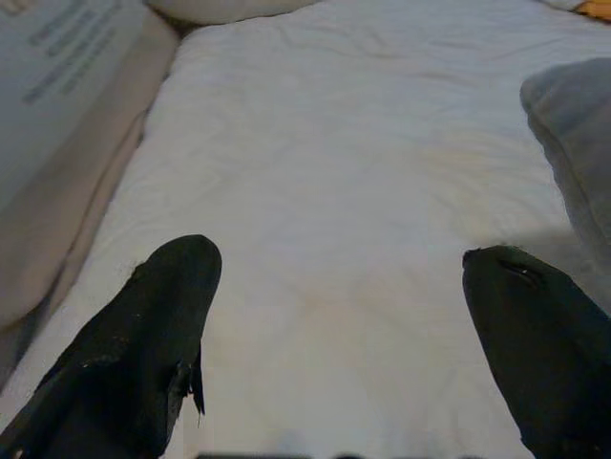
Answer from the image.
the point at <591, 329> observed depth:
64 mm.
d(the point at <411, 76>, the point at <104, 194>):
457 mm.
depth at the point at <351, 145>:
474 mm.
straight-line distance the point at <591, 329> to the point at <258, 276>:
295 mm.
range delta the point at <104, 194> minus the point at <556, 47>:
-106 mm.
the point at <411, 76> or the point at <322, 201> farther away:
The point at <411, 76>.
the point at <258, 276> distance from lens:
344 mm.
